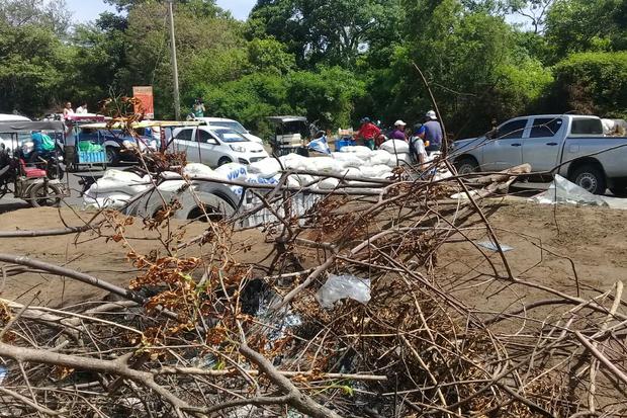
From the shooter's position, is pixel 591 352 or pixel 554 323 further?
pixel 554 323

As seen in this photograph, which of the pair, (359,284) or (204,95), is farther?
(204,95)

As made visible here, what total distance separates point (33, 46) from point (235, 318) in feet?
165

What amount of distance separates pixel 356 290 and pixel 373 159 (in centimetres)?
976

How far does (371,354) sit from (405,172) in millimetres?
1990

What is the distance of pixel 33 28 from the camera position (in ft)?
159

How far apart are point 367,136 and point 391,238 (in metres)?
14.5

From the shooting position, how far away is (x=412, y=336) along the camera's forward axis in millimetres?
3939

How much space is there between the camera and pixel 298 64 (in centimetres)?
4297

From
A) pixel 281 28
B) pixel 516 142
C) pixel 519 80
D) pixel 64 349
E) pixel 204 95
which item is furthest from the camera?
pixel 281 28

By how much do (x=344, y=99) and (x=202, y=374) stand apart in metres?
29.9

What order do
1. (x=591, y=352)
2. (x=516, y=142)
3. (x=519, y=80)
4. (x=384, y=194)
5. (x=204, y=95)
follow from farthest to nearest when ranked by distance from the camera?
(x=204, y=95) → (x=519, y=80) → (x=516, y=142) → (x=384, y=194) → (x=591, y=352)

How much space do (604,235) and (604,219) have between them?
1.27 ft

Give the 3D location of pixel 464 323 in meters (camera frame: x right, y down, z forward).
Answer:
(0.95, 0.72, 4.29)

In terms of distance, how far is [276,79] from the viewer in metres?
34.9

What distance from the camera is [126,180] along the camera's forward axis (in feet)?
31.6

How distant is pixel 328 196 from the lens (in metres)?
5.43

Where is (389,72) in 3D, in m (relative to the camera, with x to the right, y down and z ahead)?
(3.71, -6.63, 33.00)

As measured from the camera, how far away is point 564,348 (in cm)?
386

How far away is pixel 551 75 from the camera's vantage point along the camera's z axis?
25.5 metres

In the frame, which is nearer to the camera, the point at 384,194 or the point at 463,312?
the point at 463,312

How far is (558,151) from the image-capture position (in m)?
13.5

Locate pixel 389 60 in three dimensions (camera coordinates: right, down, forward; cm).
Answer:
(414, -807, 3688)
